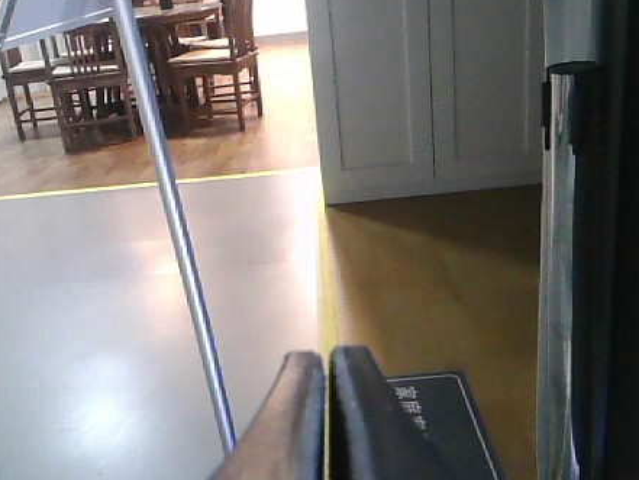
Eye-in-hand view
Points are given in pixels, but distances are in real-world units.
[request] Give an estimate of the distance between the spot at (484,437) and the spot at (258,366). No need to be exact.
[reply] The real-world distance between the spot at (484,437) and the spot at (258,366) is approximately 2 ft.
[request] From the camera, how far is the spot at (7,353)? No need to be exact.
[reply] Along the camera's viewing axis, the spot at (7,353) is 7 ft out.
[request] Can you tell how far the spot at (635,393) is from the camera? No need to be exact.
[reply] The spot at (635,393) appears at a camera distance of 4 ft.
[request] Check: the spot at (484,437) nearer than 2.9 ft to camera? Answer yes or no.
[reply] No
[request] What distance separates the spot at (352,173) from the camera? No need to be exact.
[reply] The distance between the lens and the spot at (352,173) is 10 ft.
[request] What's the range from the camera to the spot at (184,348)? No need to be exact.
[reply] In this image, the depth of the spot at (184,348) is roughly 7 ft.
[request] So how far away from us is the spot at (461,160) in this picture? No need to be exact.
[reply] The spot at (461,160) is at a depth of 10 ft.
